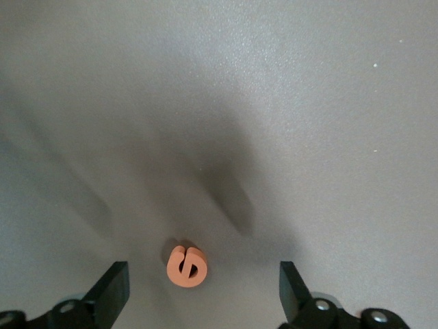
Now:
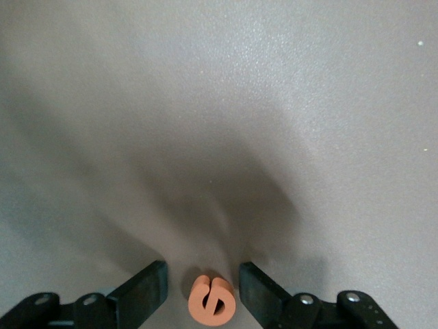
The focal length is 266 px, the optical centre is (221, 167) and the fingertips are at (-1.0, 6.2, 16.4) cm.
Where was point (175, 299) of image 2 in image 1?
[155, 266]
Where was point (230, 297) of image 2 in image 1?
[202, 263]
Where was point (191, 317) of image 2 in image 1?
[169, 280]
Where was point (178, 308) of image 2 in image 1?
[158, 272]
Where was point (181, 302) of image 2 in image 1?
[160, 268]
